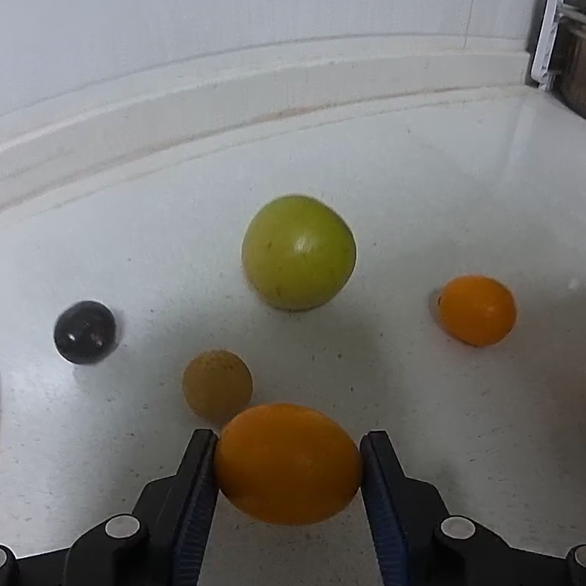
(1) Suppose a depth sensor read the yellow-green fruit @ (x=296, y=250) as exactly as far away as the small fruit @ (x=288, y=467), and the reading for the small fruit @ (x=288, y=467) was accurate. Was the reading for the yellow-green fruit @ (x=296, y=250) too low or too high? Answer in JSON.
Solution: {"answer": "too low"}
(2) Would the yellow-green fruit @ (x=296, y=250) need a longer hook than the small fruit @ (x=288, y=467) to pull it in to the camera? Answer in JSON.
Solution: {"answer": "yes"}
